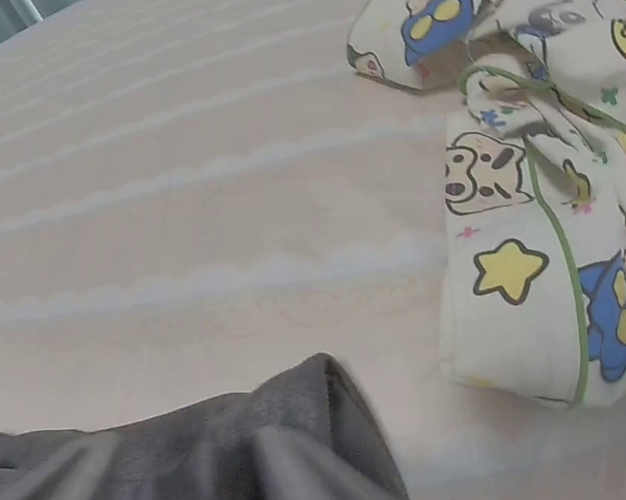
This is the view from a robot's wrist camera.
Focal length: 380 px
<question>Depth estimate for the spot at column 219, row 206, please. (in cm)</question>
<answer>19.0 centimeters</answer>
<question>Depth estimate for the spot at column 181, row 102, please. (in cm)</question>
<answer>26.6 centimeters</answer>
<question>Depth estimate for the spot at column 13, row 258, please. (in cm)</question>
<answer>19.3 centimeters</answer>
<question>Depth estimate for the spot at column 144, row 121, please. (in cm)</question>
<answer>26.1 centimeters</answer>
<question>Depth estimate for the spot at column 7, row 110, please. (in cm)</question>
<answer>37.6 centimeters</answer>
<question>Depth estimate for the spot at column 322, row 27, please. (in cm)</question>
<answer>29.9 centimeters</answer>
